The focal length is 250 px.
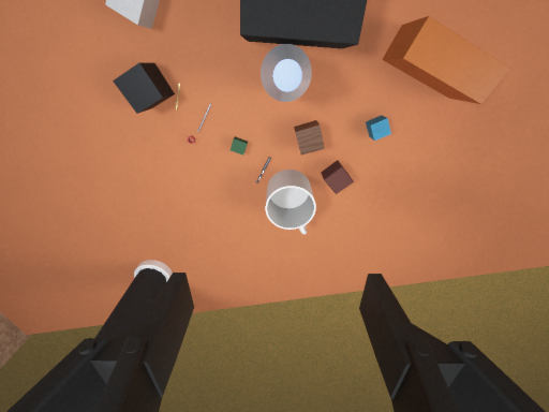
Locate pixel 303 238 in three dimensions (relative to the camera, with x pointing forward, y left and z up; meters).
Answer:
(0.572, -0.069, -0.076)

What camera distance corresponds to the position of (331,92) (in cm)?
41.8

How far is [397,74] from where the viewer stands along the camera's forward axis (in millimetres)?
404

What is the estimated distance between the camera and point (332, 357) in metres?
2.251

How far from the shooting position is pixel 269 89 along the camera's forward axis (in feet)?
0.978

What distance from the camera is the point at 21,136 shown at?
46.2cm

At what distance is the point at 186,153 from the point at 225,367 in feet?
8.258

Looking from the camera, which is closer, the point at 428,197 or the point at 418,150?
the point at 418,150

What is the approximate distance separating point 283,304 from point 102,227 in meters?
1.578

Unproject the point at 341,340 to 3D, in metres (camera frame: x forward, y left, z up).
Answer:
(2.119, -0.579, -1.163)

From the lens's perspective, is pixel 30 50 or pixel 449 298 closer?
pixel 30 50

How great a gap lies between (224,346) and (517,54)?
2.468m

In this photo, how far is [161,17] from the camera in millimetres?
370

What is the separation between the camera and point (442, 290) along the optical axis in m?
1.800

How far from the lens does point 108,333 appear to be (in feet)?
1.438

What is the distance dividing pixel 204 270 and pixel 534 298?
98.39 inches

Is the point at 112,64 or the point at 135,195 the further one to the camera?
the point at 135,195
